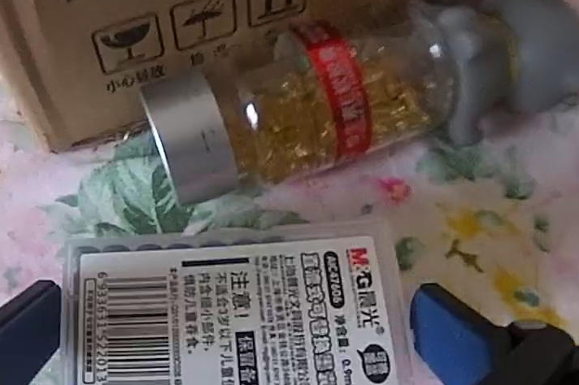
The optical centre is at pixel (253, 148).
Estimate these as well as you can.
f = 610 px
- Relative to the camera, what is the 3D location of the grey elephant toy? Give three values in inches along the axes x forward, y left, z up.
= (7.2, -3.7, 1.3)
